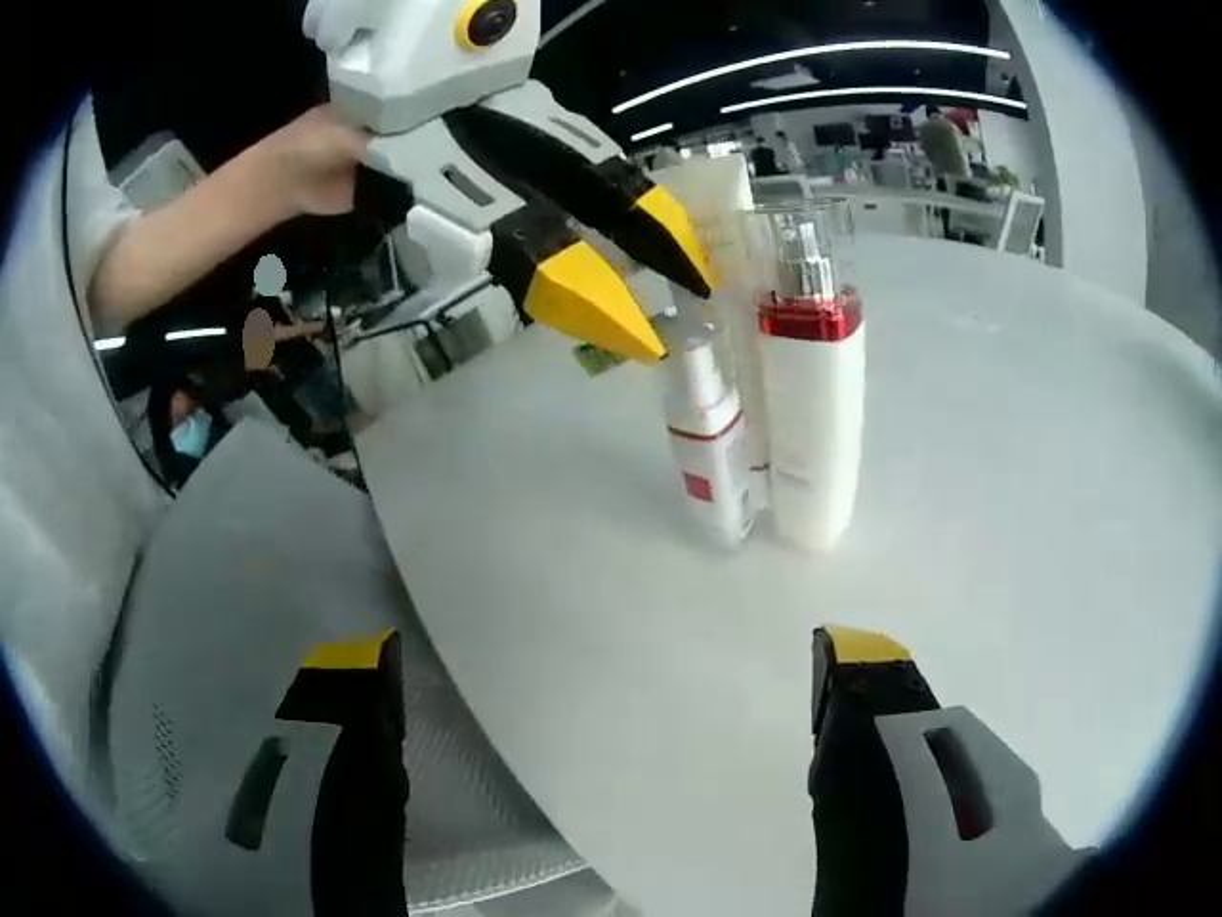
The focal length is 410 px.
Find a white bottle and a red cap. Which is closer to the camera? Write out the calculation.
White bottle: at (707, 425), depth ≈ 15.9 cm
Red cap: at (787, 316), depth ≈ 12.7 cm
Compare the depths: 12.7 < 15.9
Closer to the camera: red cap
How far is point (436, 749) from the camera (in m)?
0.159
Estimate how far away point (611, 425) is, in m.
0.353
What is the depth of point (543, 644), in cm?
19.9
